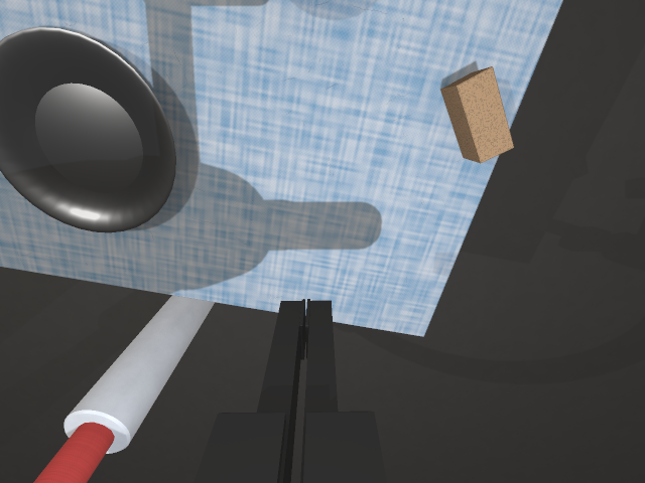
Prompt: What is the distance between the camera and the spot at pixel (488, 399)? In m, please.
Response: 1.365m.

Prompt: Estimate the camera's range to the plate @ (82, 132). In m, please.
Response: 0.267m.

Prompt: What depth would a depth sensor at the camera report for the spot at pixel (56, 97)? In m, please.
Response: 0.255m.

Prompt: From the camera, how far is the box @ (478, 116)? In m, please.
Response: 0.226m.

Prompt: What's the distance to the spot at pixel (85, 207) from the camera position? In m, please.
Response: 0.287m.

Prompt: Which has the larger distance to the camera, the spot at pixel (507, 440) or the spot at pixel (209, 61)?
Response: The spot at pixel (507, 440).

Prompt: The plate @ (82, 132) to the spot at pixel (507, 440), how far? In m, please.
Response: 1.989m.

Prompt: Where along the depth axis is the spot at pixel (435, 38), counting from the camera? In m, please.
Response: 0.237m.

